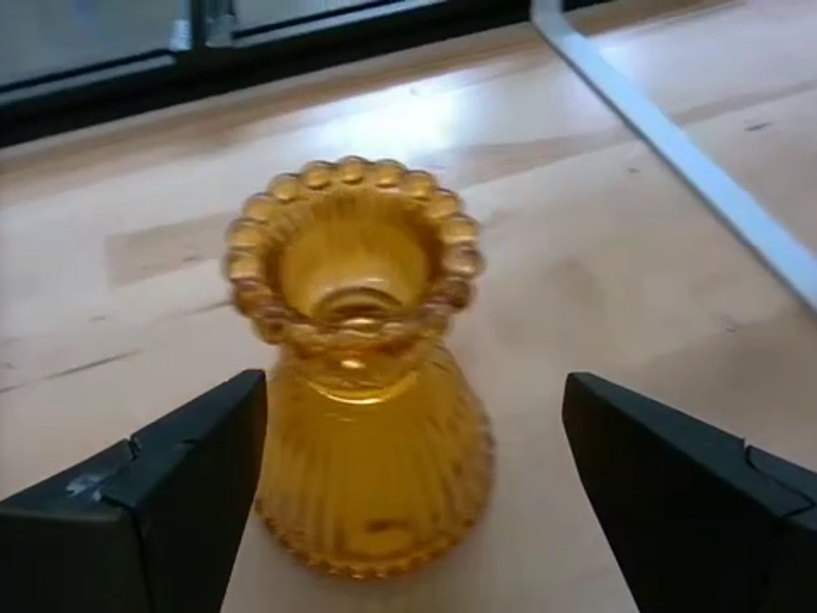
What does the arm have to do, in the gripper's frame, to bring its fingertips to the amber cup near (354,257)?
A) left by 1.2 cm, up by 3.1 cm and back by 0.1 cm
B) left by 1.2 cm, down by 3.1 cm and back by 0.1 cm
A
